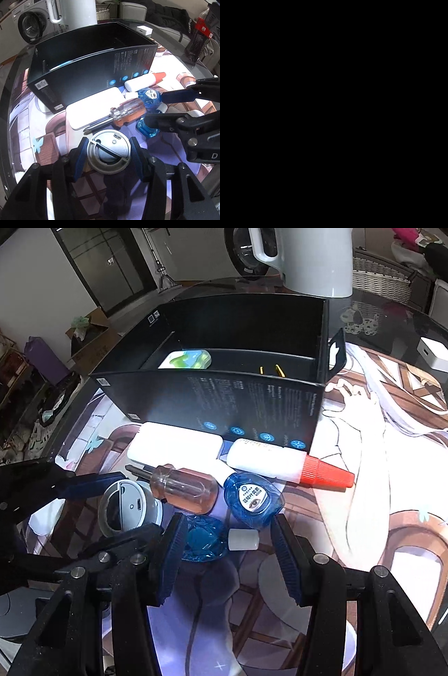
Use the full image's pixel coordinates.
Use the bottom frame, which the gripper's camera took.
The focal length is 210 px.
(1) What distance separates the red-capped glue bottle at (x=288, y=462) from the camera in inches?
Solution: ~5.0 inches.
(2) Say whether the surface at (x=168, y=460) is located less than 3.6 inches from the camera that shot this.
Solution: No.
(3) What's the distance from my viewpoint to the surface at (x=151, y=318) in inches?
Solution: ~7.2 inches.
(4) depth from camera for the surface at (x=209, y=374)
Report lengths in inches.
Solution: ~4.1 inches.
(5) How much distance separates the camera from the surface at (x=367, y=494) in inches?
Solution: ~4.8 inches.
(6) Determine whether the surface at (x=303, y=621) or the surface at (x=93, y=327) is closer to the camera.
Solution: The surface at (x=303, y=621).
